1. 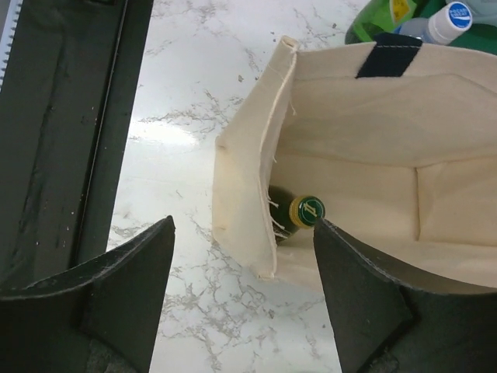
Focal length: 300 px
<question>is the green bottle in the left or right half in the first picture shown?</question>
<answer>right</answer>
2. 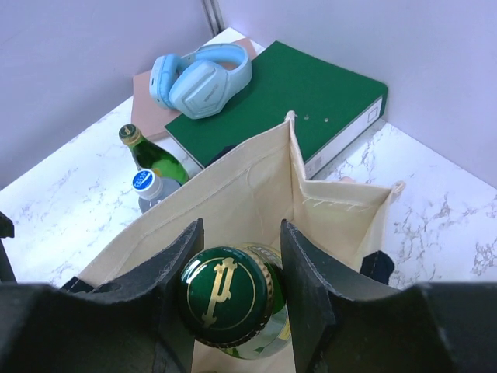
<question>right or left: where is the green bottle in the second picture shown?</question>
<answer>left</answer>
